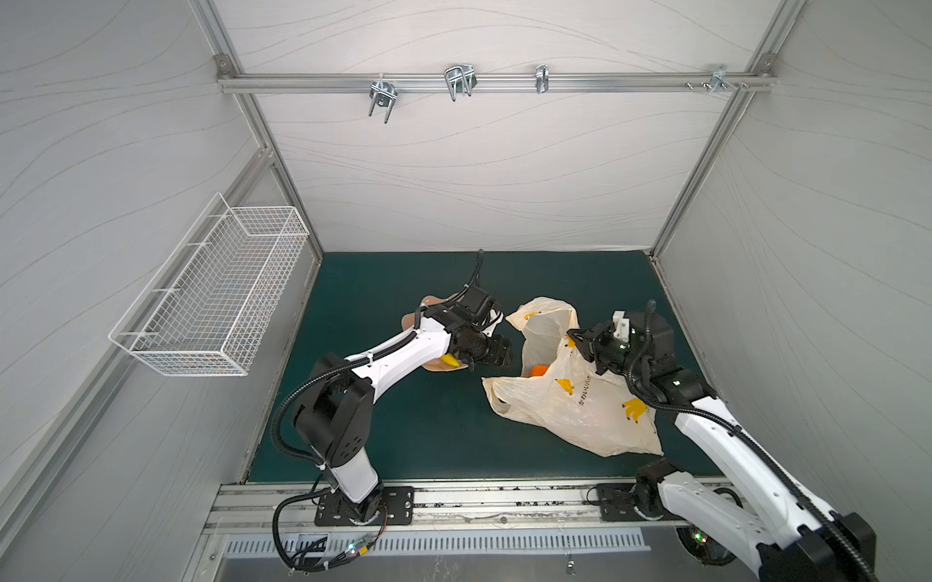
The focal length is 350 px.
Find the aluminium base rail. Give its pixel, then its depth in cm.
(240, 506), 76.6 cm
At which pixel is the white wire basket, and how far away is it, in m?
(210, 305), 0.702 m
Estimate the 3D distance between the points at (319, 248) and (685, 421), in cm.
115.8
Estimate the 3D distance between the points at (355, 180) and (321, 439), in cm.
79.8
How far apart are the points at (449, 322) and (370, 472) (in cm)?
30.0
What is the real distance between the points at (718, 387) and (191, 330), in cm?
125.9
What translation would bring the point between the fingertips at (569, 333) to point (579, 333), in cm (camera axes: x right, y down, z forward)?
1.8, -0.2, -2.1
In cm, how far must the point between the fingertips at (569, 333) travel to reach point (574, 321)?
2.9
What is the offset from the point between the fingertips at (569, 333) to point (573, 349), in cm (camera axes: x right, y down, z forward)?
-0.2, 3.0, -3.8
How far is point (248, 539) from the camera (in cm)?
71.3
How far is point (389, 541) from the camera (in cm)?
71.7
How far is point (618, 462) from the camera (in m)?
0.798
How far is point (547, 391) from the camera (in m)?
0.718
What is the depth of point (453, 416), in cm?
89.3
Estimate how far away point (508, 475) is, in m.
0.790
